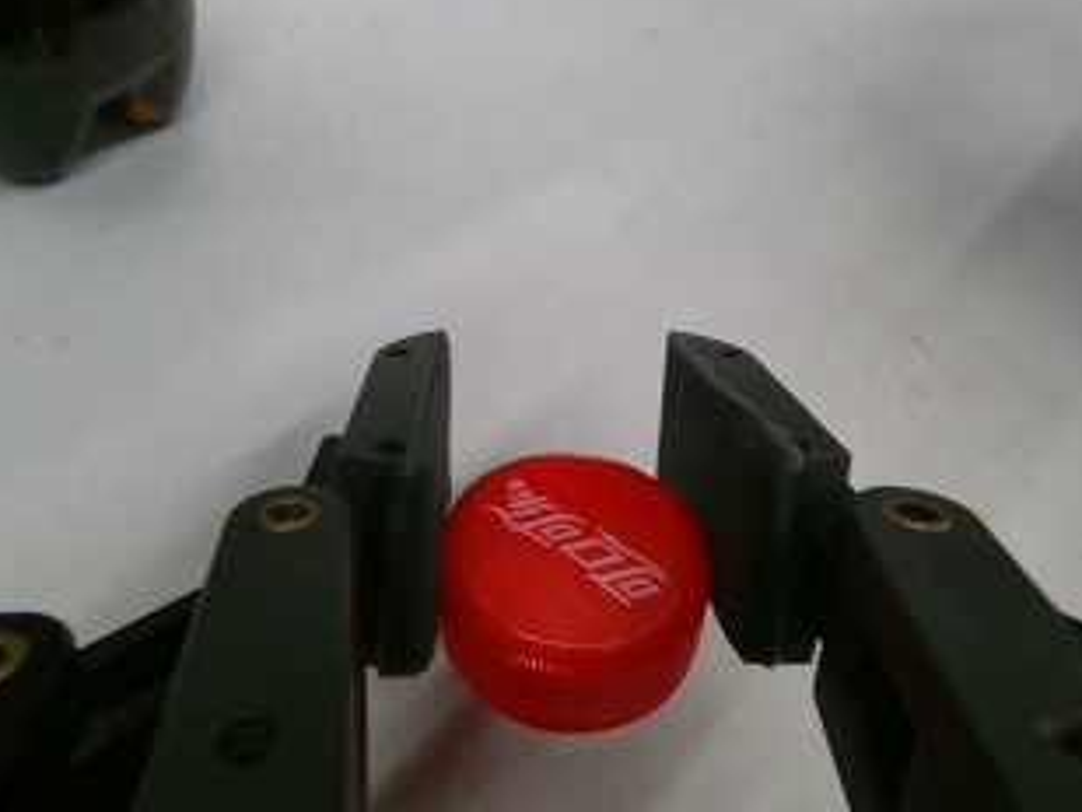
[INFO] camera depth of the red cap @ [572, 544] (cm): 8.5
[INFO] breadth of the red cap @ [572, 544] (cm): 2.9
